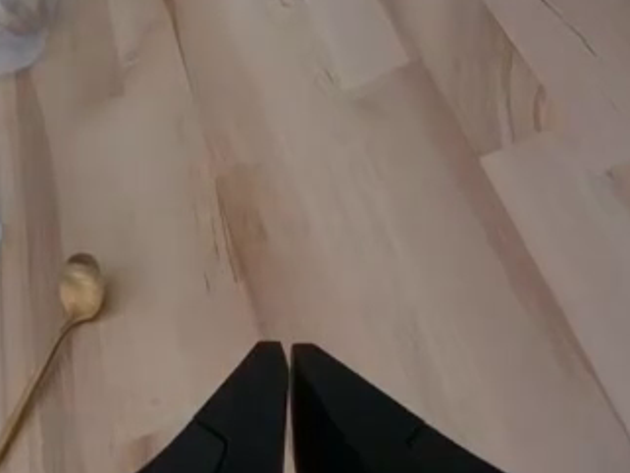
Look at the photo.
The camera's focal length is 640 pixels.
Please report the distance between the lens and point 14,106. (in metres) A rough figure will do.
Roughly 0.48 metres.
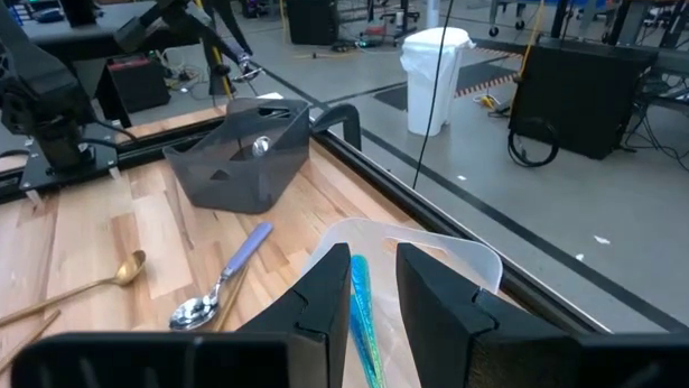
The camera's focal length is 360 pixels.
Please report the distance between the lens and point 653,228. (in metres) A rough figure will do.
Roughly 1.56 metres.
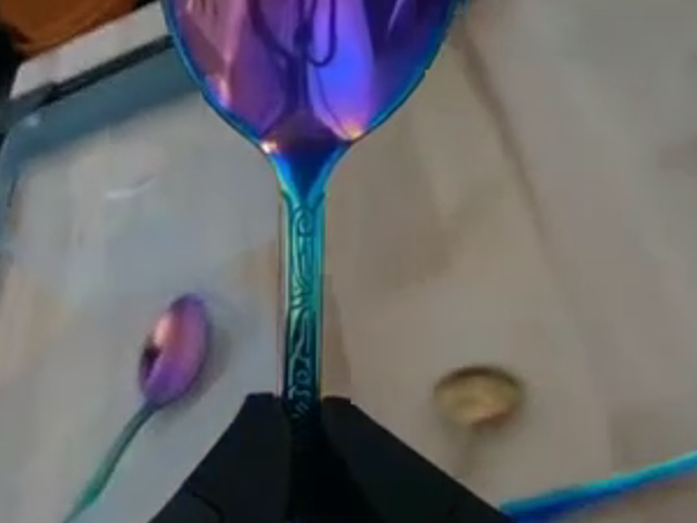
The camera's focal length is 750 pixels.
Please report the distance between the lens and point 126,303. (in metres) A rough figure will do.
Roughly 0.49 metres.
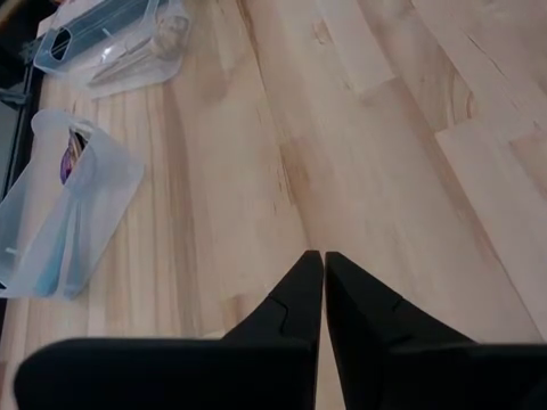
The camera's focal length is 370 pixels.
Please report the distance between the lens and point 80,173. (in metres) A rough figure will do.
Roughly 0.47 metres.
